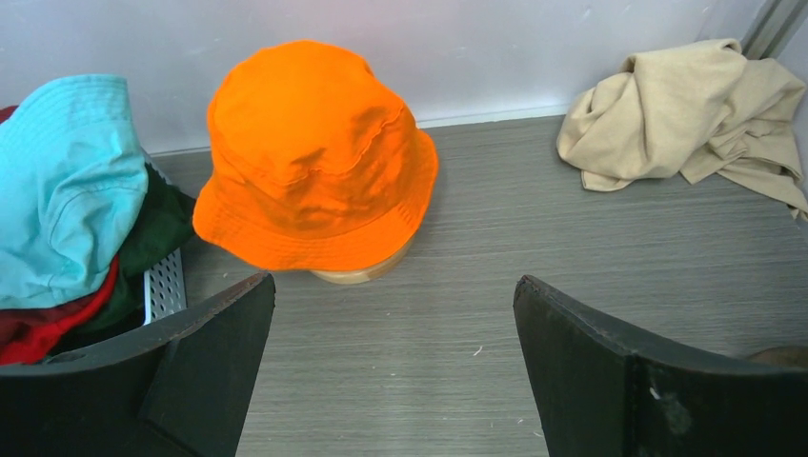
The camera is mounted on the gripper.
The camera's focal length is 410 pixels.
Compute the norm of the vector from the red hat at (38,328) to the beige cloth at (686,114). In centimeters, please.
approximately 66.4 cm
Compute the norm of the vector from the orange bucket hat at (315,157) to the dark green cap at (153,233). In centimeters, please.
approximately 23.2 cm
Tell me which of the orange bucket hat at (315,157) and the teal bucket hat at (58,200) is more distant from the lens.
the teal bucket hat
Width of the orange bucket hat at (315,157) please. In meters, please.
approximately 0.221 m
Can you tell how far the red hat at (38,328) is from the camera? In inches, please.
approximately 15.0 in
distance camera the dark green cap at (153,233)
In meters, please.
approximately 0.425 m
